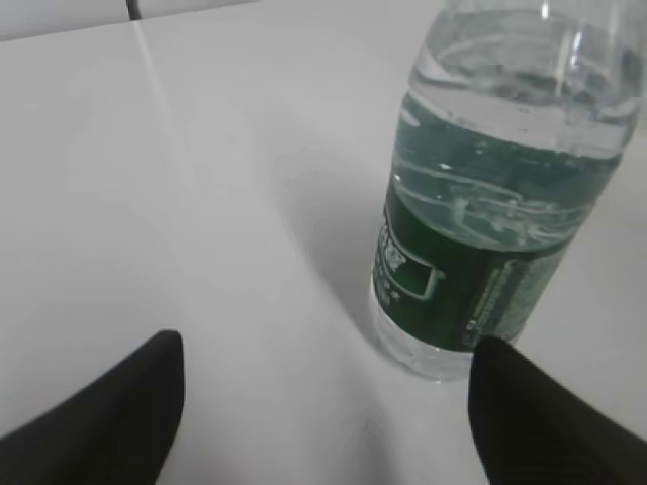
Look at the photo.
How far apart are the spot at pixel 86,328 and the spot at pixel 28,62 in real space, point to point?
21.9 cm
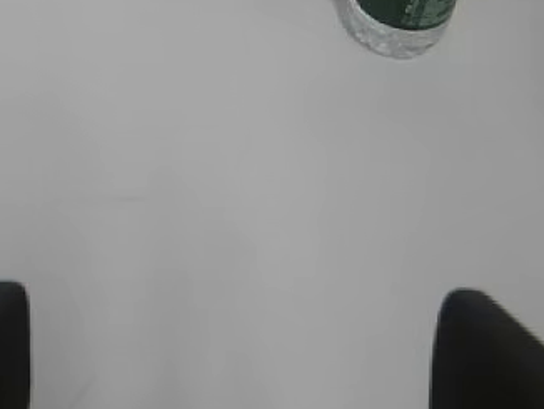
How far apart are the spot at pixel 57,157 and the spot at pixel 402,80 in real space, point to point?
20.1 cm
